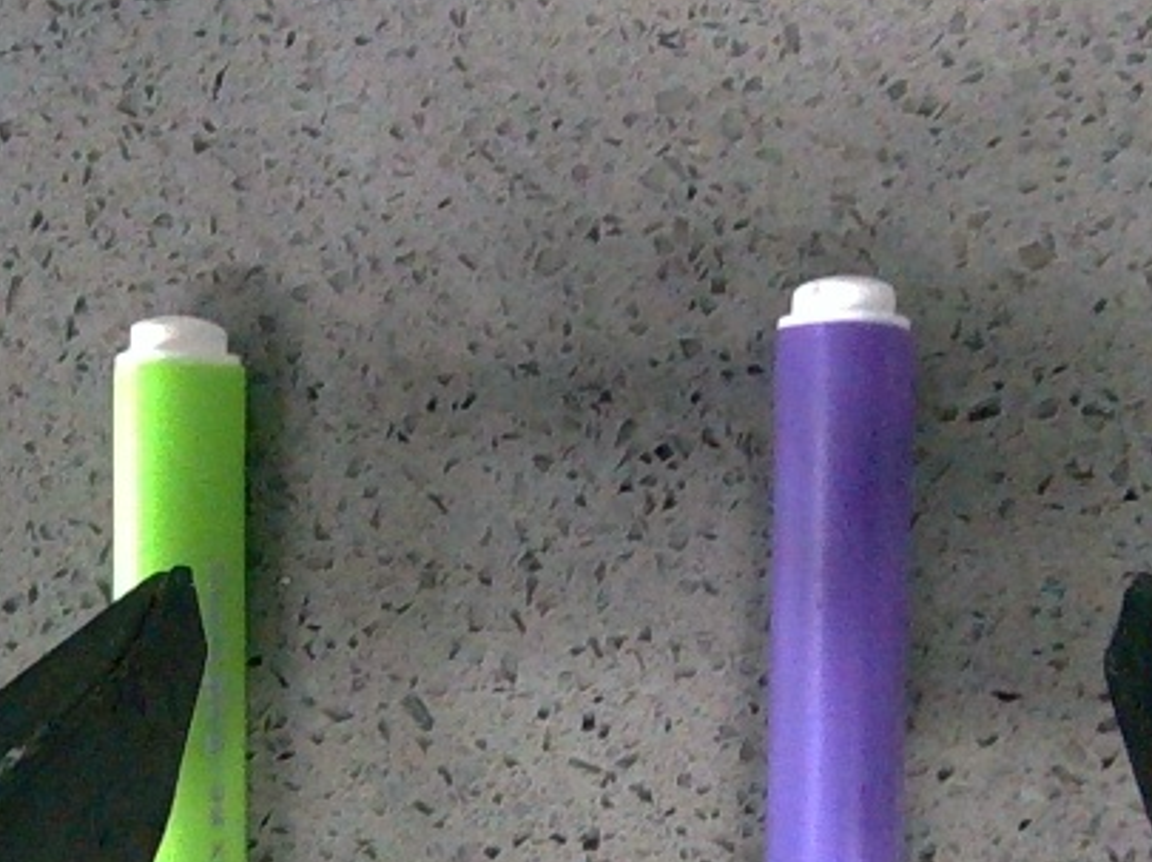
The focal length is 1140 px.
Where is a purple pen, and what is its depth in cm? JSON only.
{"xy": [840, 342], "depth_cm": 12.5}
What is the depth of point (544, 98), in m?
0.144
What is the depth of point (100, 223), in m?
0.147
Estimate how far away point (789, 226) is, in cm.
13.9
